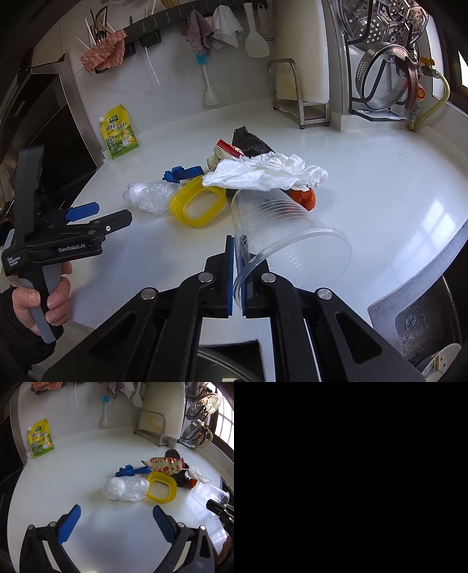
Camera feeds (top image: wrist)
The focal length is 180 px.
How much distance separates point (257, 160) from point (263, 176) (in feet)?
0.076

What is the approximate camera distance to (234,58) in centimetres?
42.6

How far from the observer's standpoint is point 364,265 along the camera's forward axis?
131 millimetres

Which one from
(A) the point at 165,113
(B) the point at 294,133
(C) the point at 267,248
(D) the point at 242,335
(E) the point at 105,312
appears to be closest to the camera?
(C) the point at 267,248

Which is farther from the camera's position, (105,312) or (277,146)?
(277,146)

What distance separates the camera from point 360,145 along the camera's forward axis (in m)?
0.284

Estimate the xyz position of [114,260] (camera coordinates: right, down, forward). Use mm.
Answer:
(-165, 82, 195)

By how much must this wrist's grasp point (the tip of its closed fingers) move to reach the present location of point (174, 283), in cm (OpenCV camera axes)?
(-6.3, 4.7, 3.3)

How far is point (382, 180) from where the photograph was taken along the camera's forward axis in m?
0.204

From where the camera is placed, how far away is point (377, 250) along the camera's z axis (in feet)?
0.445

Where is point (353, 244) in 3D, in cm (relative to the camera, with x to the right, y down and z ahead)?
(12.1, 4.5, 15.0)

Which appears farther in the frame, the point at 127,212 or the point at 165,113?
the point at 165,113

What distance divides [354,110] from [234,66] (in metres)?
0.374

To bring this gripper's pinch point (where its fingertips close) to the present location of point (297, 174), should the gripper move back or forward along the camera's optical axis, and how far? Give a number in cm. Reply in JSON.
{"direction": "forward", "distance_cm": 2.0}

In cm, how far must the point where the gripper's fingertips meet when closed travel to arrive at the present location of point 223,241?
6.5

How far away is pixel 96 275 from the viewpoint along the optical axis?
180 millimetres

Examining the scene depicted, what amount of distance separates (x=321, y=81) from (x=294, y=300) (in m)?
0.336

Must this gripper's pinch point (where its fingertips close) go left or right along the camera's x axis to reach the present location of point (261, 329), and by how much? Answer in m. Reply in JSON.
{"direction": "right", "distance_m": 0.019}

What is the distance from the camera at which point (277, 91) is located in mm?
469

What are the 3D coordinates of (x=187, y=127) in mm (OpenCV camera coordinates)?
(-159, -243, 550)

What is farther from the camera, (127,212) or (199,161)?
(199,161)

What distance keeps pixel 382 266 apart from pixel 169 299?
0.598 ft

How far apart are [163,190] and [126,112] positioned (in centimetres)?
48.5

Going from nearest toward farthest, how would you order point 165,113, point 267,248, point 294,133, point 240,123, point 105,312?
point 267,248
point 105,312
point 294,133
point 240,123
point 165,113

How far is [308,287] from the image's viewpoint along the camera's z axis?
0.433 ft

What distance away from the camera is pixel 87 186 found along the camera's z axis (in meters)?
0.436

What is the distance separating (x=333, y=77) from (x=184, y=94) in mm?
438
